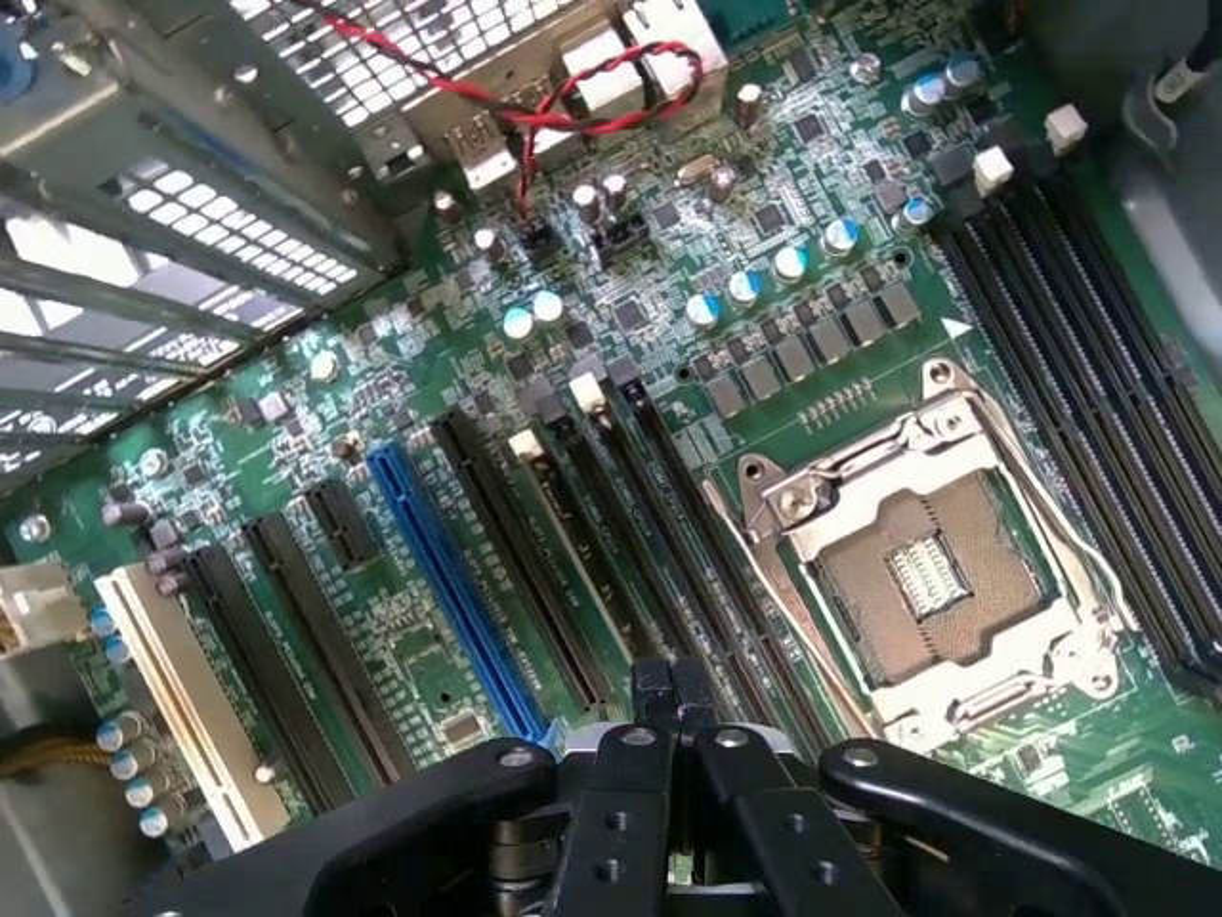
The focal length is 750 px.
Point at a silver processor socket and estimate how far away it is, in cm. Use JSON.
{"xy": [936, 583], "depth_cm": 20.3}
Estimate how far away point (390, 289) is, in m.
0.212
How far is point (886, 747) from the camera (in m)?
0.108
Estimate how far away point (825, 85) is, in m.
0.203
